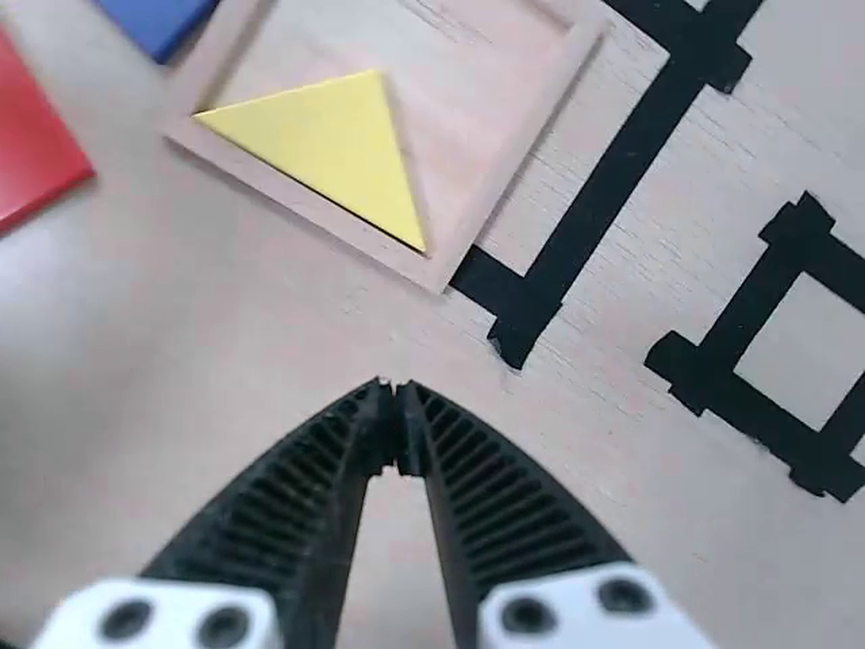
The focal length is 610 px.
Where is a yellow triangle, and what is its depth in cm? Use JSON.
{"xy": [337, 141], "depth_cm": 22.7}
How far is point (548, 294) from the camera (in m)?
0.247
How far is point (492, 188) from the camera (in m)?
0.236
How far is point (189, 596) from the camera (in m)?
0.076
